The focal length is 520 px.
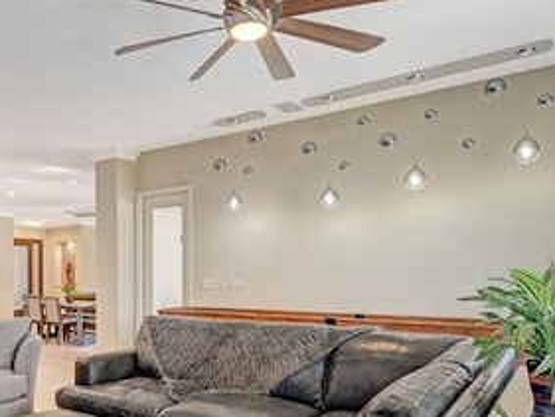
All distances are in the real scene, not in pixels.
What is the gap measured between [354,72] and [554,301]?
3186 millimetres

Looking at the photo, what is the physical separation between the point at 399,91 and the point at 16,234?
12245mm

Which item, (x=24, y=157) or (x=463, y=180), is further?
(x=24, y=157)

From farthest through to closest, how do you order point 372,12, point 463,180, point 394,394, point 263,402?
1. point 463,180
2. point 372,12
3. point 263,402
4. point 394,394

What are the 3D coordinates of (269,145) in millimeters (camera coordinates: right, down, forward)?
(-145, -690, 6223)

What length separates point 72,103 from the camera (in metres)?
4.97

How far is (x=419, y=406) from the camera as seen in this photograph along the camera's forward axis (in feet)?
4.87

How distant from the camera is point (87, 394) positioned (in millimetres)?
3250

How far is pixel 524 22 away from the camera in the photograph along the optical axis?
13.3 ft

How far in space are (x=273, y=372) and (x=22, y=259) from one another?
13.0 meters

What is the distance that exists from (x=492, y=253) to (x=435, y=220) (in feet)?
1.87

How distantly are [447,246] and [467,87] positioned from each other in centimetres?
143

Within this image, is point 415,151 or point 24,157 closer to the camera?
point 415,151

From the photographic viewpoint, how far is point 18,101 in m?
4.81

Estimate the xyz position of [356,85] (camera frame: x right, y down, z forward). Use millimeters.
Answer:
(649, -1057, 5063)

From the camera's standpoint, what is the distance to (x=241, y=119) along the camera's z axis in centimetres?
585

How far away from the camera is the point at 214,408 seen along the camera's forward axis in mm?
2944

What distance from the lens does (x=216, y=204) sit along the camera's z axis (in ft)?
21.2

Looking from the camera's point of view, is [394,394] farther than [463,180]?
No

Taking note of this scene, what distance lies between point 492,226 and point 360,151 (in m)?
1.45

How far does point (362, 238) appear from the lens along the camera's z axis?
18.2 ft

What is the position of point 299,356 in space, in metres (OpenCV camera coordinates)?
(0.12, 0.97, 3.35)

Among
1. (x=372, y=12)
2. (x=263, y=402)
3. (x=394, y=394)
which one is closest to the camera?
(x=394, y=394)
